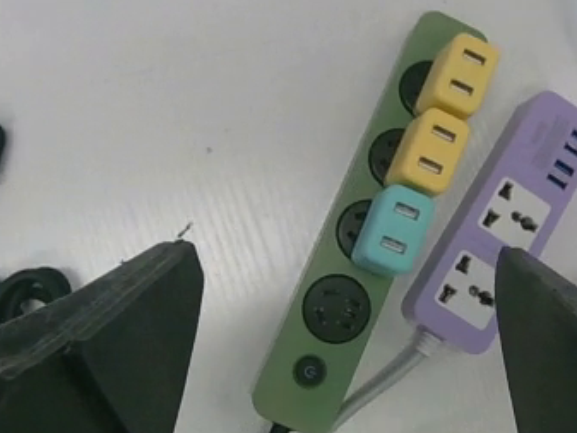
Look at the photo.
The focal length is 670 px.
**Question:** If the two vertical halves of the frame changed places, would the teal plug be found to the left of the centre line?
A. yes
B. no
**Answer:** A.

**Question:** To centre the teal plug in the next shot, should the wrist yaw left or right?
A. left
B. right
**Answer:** B.

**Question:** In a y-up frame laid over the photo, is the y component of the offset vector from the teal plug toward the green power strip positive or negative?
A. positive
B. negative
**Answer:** B.

